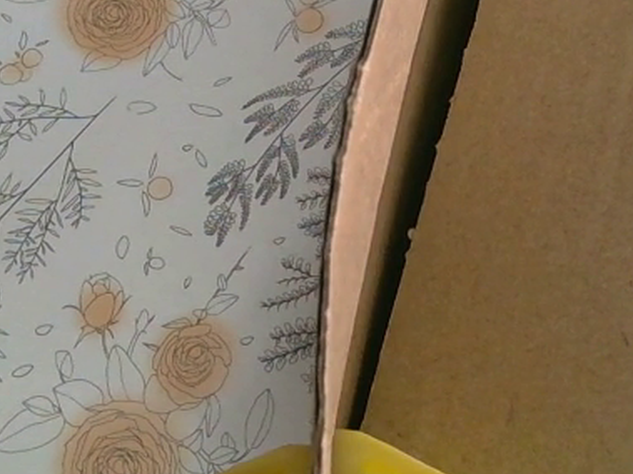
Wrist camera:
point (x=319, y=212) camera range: 24.1 cm
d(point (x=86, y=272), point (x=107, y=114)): 6.2 cm
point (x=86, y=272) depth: 23.4 cm
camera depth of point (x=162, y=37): 25.7 cm
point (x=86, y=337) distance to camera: 22.8 cm
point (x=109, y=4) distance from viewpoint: 26.0 cm
